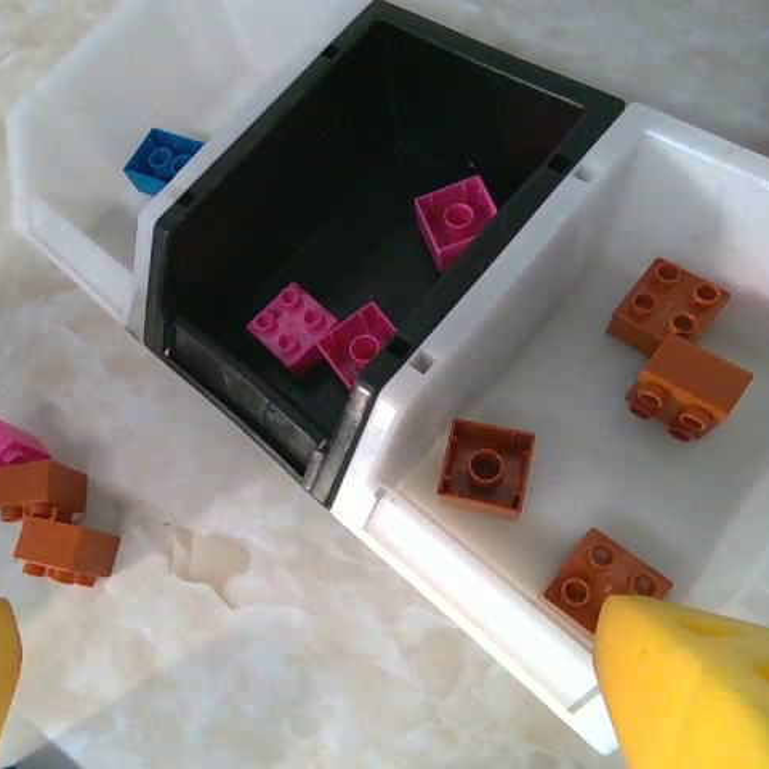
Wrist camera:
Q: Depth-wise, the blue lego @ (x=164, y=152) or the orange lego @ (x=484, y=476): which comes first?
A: the orange lego
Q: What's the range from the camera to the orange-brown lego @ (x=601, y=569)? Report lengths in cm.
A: ~22.1 centimeters
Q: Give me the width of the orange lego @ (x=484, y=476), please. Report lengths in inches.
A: ~1.2 inches
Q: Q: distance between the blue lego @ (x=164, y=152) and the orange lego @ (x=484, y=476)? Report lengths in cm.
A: ~24.4 centimeters
